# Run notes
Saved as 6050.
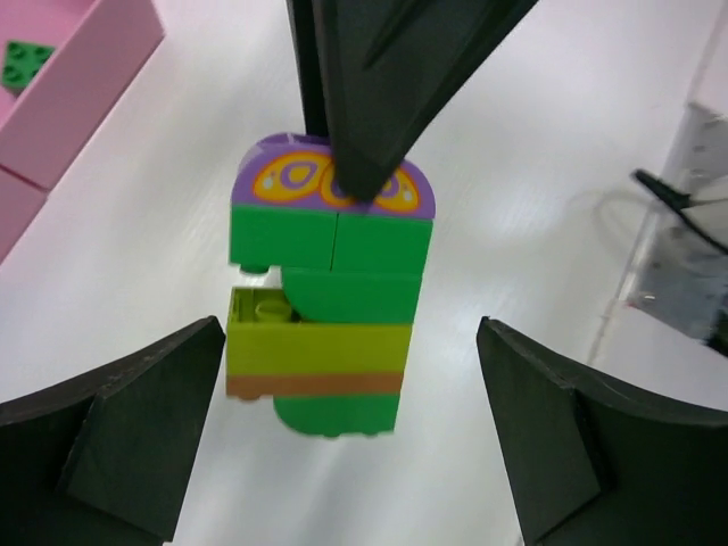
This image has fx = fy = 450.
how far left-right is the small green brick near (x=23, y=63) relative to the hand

left 22.2 cm

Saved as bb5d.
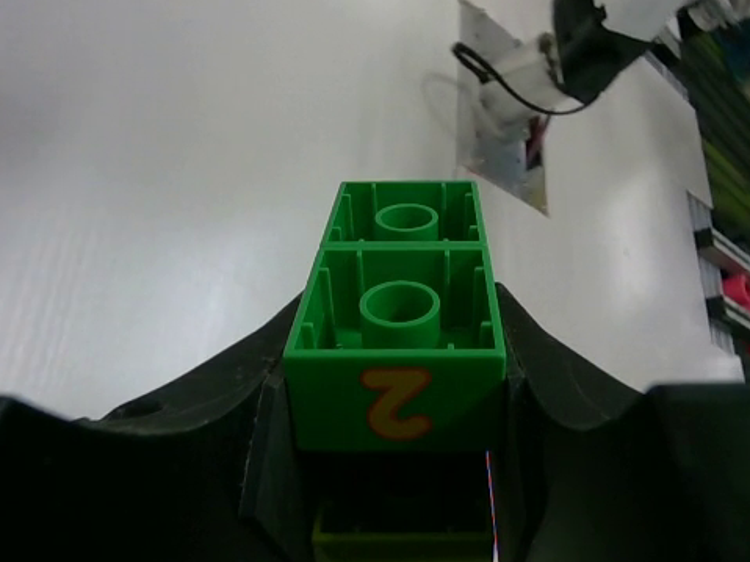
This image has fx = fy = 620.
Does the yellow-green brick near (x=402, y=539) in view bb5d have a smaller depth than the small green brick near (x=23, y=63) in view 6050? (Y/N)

Y

